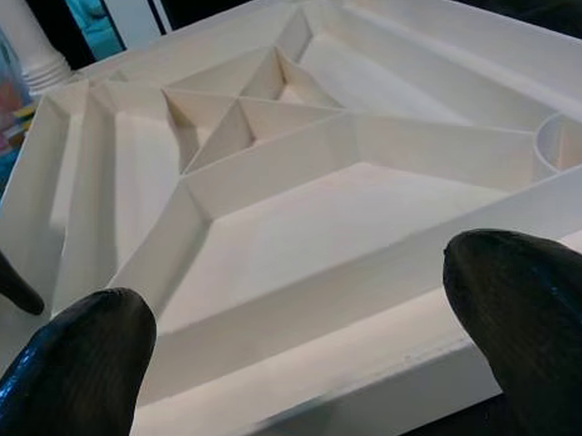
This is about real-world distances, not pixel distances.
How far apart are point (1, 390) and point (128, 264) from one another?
5.77 inches

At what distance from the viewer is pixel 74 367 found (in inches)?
2.76

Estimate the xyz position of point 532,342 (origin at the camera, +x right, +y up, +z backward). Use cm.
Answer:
(3.6, -1.9, -7.8)

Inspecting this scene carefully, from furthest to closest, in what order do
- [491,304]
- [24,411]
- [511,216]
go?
[511,216]
[491,304]
[24,411]

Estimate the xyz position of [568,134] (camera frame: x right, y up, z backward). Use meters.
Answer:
(0.110, 0.033, -0.210)

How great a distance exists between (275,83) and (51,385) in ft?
1.11

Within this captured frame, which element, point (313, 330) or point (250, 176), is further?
point (250, 176)

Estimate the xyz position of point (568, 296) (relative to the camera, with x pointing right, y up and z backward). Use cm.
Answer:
(3.8, -1.1, -7.3)

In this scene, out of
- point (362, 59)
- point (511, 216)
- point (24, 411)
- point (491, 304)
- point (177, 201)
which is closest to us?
point (24, 411)

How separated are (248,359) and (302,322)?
0.02 m

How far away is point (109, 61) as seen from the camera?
1.502 feet

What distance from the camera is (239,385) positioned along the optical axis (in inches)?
6.80

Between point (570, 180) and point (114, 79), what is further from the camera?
point (114, 79)

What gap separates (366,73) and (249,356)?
247 millimetres

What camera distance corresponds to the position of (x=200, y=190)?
256 mm

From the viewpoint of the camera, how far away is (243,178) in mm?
259

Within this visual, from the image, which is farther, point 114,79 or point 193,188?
point 114,79

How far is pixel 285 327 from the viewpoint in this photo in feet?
0.58

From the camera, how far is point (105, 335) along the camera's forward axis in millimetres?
81

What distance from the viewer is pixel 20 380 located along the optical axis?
0.07m

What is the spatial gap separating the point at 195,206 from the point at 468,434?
160 millimetres

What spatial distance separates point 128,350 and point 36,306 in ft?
0.54

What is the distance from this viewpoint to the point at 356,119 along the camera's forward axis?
0.26 meters
